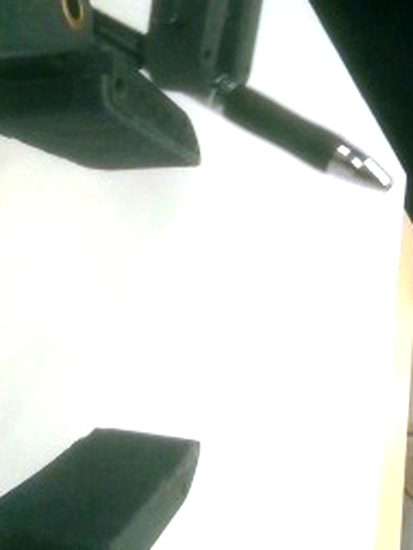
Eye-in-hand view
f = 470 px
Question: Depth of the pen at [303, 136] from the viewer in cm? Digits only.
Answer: 13.6

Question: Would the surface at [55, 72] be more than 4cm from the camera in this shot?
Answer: yes

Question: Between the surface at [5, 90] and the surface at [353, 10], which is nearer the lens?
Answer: surface at [5, 90]

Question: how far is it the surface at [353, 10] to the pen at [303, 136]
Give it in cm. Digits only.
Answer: 97.3

